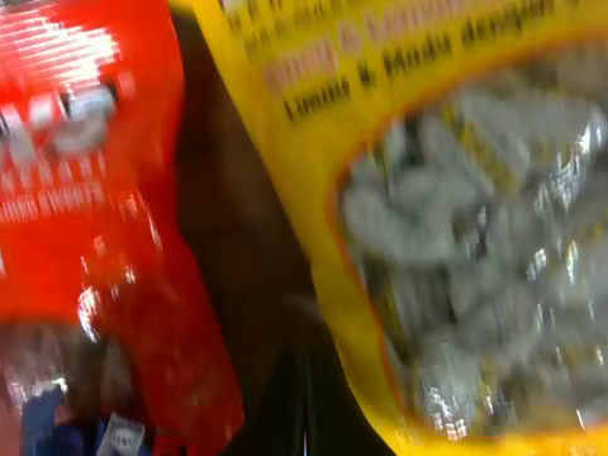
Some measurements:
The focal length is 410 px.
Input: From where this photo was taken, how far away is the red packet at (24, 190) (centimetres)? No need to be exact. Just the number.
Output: 10
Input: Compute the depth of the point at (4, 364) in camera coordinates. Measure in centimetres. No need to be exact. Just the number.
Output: 10
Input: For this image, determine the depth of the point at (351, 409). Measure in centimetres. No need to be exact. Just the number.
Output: 6
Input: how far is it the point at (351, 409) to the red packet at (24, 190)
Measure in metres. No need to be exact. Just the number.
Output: 0.09
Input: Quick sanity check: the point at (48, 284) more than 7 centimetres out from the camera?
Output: yes
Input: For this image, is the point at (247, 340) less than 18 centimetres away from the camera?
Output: yes
